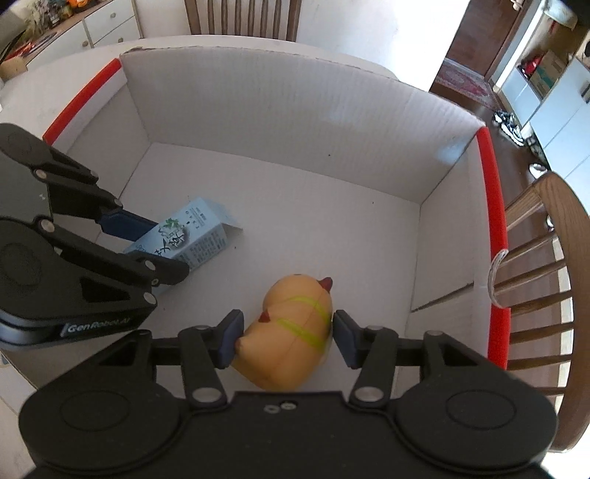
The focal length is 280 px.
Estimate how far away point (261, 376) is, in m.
0.120
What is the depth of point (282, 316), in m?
0.133
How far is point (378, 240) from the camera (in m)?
0.221
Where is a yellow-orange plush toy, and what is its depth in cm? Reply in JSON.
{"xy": [281, 346], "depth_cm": 12.4}
